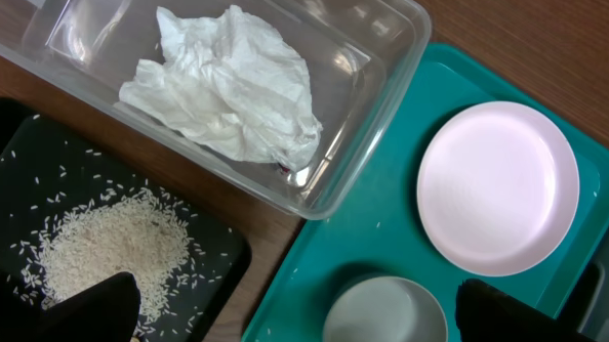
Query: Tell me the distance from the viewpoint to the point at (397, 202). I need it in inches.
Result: 14 inches.
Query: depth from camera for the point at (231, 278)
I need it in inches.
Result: 14 inches.
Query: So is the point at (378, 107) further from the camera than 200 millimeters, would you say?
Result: Yes.
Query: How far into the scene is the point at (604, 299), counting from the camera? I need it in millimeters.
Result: 354 millimeters.
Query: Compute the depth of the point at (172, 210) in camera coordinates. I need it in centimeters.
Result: 33 centimeters.
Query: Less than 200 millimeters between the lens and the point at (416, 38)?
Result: No.
